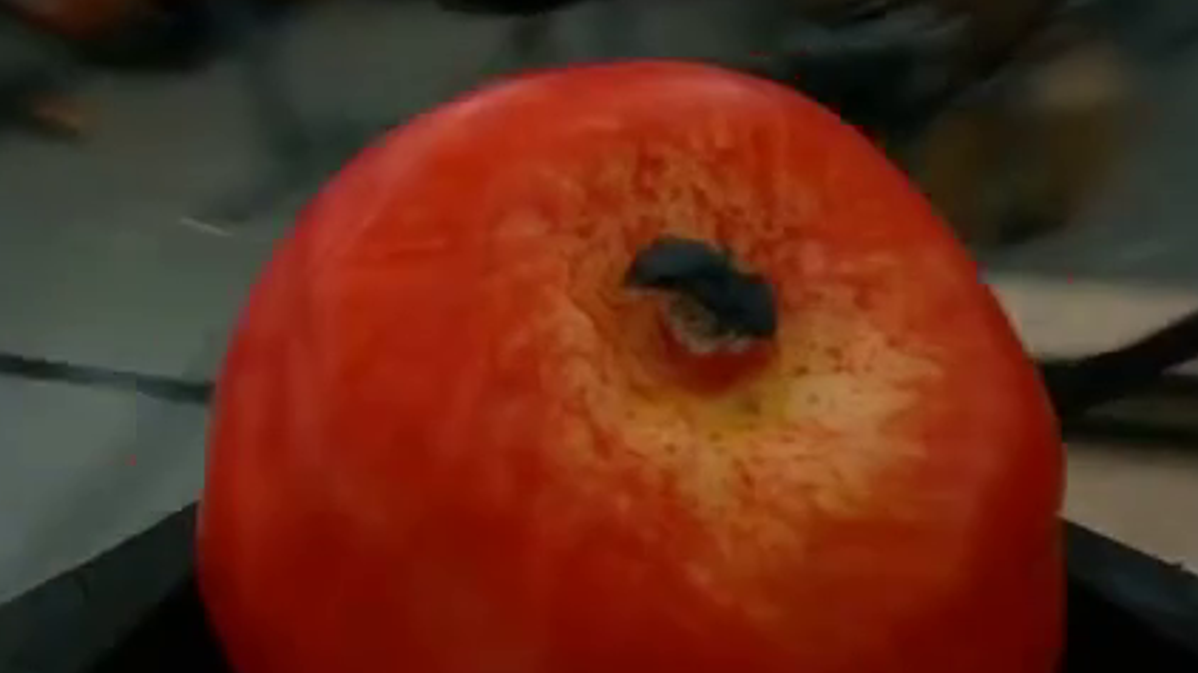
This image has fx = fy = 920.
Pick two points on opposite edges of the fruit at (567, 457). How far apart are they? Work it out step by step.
True size ≈ 6.9 cm
Edge pixels: (211, 457), (1060, 457)
Size in the image = 1060 - 211 = 849 px
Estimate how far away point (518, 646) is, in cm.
6.4
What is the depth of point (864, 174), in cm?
7.7
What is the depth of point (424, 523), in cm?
6.6
